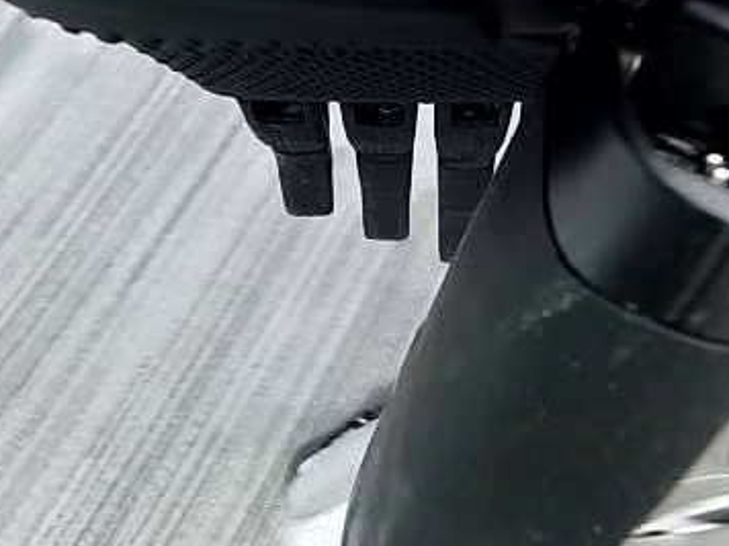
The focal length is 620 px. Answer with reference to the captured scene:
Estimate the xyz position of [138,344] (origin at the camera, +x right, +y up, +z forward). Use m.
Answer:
(-0.213, -0.067, 0.638)

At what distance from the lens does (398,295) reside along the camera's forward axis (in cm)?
67.0

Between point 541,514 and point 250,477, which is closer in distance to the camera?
point 541,514

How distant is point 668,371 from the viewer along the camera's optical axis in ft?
0.191

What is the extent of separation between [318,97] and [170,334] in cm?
58.8

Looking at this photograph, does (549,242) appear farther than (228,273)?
No

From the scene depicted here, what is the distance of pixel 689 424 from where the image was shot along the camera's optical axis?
0.205 feet

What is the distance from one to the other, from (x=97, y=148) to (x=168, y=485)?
35.6cm

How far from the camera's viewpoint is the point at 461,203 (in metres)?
0.144

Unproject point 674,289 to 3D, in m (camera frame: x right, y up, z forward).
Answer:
(0.028, -0.002, 0.053)

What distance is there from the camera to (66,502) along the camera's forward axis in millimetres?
592

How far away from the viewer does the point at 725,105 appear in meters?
0.053

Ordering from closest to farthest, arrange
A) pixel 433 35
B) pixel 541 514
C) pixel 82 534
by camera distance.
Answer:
pixel 433 35 < pixel 541 514 < pixel 82 534

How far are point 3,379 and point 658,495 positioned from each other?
0.659 m

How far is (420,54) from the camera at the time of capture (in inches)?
2.76

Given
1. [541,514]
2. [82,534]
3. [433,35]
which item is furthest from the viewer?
[82,534]

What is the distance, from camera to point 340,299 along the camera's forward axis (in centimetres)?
66.6

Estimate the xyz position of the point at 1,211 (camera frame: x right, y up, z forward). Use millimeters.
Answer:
(-358, 64, 670)

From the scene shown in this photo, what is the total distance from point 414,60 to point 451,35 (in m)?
0.016

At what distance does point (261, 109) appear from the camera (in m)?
0.114

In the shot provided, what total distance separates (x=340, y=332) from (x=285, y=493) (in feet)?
0.517

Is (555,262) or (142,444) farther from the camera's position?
(142,444)

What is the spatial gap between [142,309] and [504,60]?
24.77 inches
